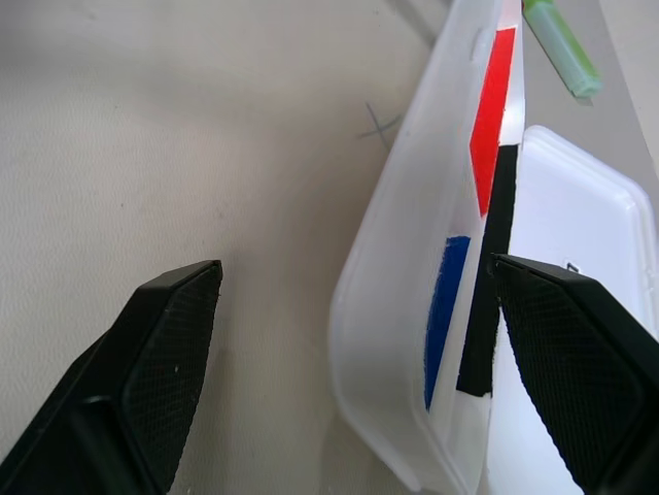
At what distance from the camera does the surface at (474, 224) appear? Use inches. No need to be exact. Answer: 4 in
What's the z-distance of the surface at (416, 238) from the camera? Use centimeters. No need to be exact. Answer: 9 cm
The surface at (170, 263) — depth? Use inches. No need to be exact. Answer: 4 in
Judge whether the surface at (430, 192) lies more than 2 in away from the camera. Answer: Yes
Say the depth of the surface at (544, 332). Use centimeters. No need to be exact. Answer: 8 cm
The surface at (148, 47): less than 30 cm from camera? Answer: Yes
